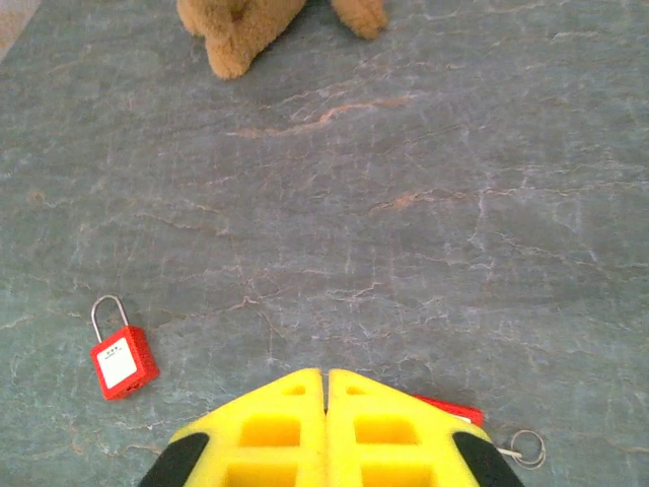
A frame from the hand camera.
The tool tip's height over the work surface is 8 inches.
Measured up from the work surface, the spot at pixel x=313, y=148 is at 0 inches.
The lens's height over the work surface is 12 inches.
